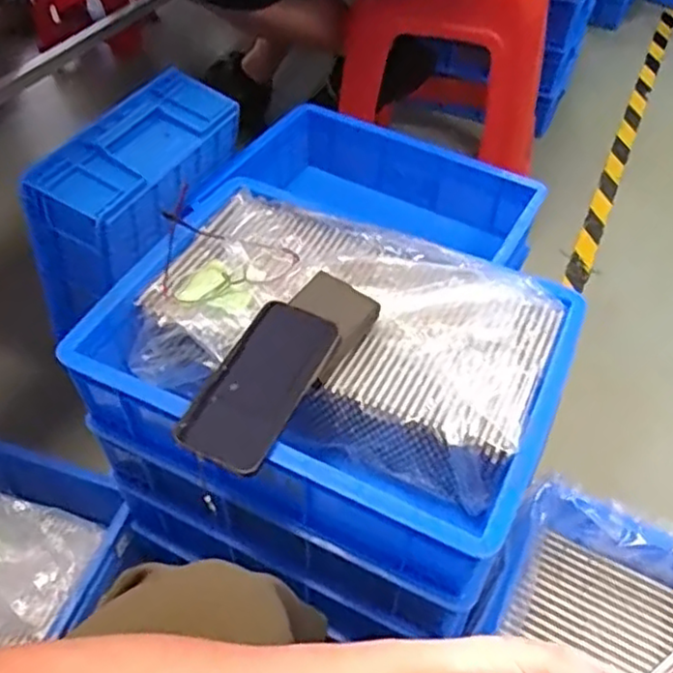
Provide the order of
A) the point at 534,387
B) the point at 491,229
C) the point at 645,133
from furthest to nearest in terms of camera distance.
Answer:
1. the point at 645,133
2. the point at 491,229
3. the point at 534,387

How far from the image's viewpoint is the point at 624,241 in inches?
53.59

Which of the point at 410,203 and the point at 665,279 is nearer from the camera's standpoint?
the point at 410,203

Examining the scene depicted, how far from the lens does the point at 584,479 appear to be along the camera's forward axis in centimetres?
100.3

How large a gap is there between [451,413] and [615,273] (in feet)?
2.82

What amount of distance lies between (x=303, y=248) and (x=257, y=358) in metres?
0.19

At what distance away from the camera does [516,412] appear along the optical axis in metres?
0.58

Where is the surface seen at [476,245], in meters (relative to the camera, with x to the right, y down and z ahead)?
(0.208, -0.136, 1.021)

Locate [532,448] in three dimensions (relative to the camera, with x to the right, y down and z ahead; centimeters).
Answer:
(15.9, 9.1, 55.8)

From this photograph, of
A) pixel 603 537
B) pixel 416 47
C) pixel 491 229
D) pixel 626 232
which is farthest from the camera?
pixel 626 232

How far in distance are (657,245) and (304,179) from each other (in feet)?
2.40

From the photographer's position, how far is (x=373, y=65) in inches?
44.45

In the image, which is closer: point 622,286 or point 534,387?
point 534,387

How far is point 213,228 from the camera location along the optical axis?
738mm

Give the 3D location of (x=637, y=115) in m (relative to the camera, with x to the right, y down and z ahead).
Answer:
(0.731, -0.536, 1.665)

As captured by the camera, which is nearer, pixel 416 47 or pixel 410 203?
pixel 410 203

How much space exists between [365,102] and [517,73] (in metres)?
0.26

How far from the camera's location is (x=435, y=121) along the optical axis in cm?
156.2

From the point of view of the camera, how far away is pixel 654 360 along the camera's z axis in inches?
46.16

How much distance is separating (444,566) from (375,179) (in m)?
0.67

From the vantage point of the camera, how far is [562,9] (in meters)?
1.39

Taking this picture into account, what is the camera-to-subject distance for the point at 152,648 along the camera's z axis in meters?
0.34

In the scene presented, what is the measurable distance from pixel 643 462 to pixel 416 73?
79.5 cm
